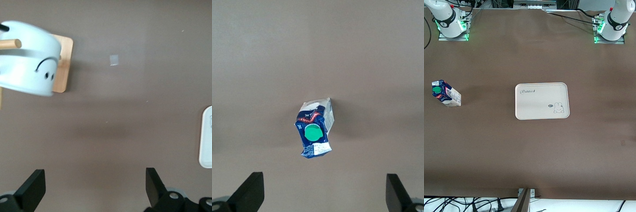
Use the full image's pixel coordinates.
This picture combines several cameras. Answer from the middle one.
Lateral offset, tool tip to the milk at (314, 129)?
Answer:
3.7 centimeters to the left
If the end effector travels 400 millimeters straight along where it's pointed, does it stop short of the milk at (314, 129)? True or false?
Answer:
false
